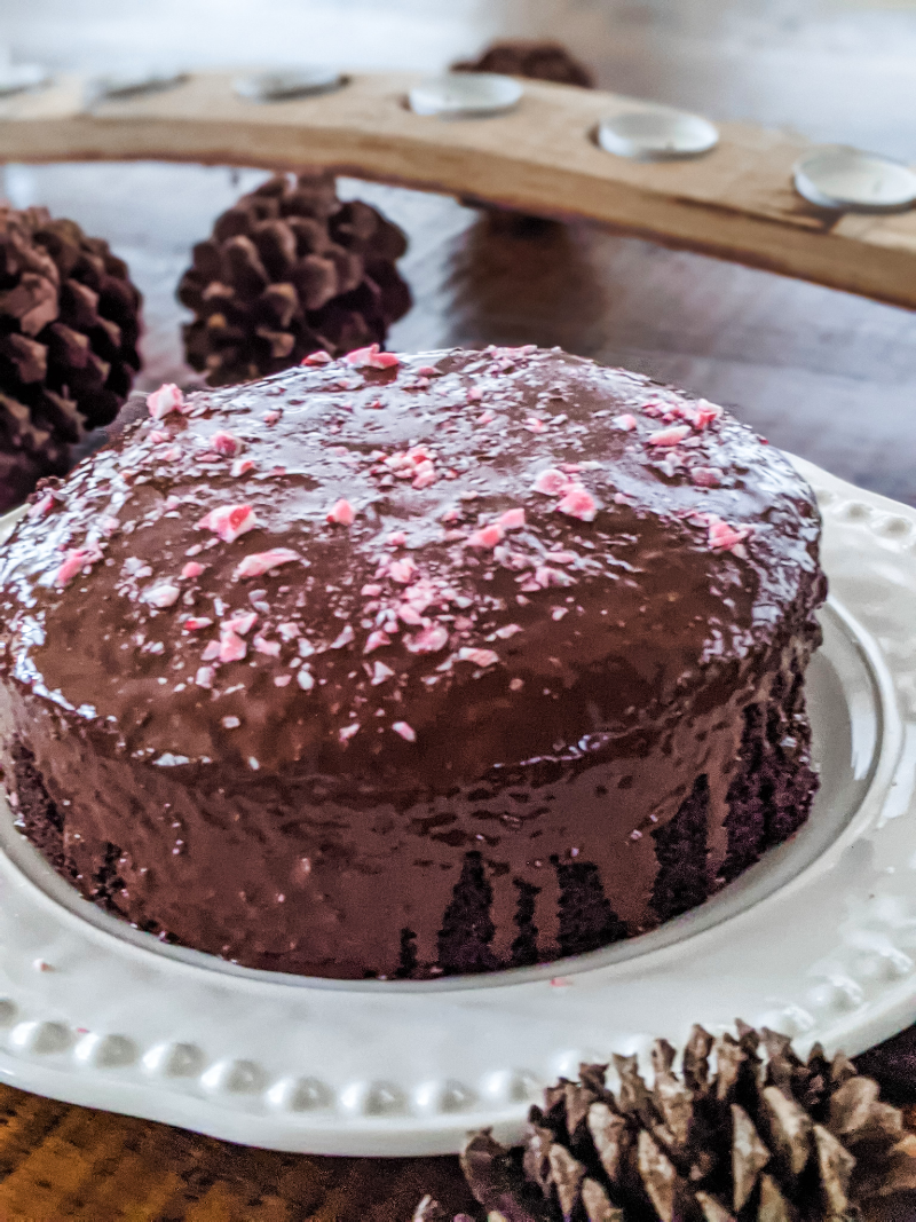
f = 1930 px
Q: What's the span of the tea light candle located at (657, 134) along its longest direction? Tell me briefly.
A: 1.5 inches or so.
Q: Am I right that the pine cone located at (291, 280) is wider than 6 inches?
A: No
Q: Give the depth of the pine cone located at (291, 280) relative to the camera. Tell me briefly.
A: Somewhere near 21.9 inches.
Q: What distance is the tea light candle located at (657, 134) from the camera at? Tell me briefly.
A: Maybe 23.6 inches.
